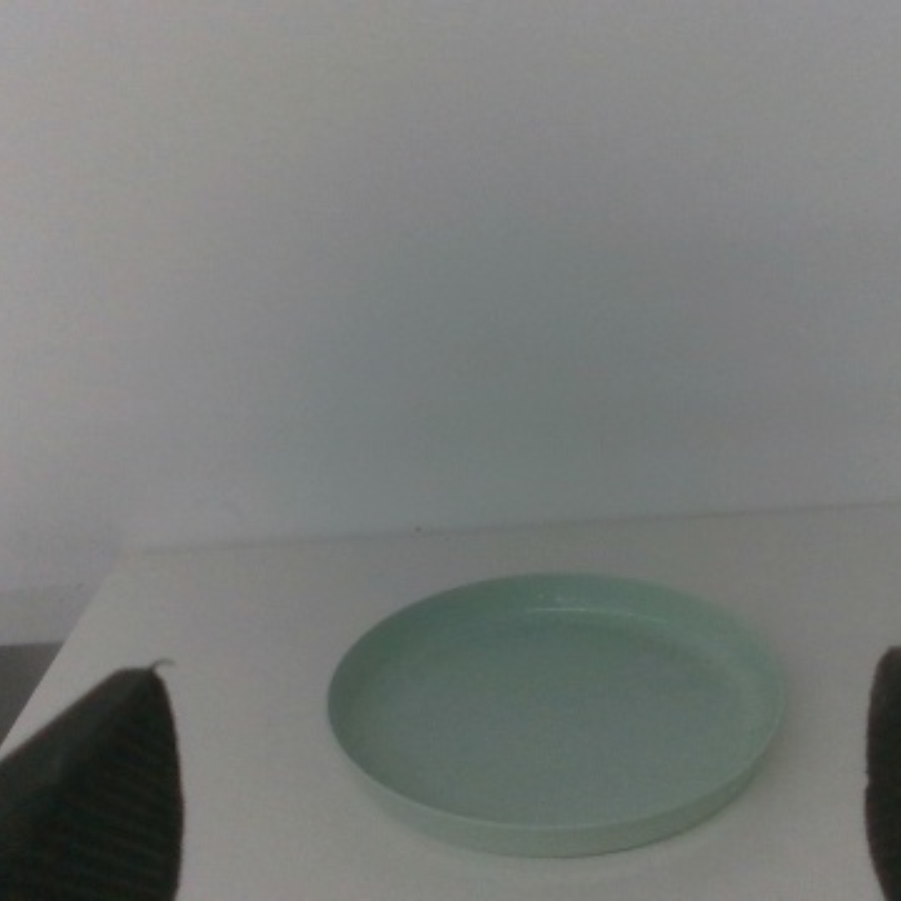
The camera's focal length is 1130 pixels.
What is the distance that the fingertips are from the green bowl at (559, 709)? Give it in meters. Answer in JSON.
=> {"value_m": 0.363}
